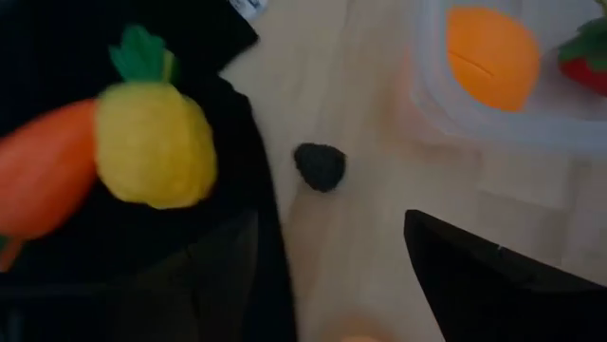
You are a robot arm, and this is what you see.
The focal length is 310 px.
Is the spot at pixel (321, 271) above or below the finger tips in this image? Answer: below
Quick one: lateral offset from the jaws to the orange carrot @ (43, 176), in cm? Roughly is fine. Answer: left 13 cm
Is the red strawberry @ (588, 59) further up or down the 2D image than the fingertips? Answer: up
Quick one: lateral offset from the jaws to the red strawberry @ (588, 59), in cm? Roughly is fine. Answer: right 12 cm
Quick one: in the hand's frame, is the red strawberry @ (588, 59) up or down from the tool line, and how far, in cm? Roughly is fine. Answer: up 6 cm
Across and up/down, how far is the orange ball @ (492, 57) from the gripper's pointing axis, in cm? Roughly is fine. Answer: right 6 cm and up 6 cm
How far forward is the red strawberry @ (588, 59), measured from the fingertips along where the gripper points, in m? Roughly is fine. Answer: around 0.05 m
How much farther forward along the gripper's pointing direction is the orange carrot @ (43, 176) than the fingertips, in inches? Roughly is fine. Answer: around 1 in
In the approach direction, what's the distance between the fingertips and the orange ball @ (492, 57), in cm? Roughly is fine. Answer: around 3 cm
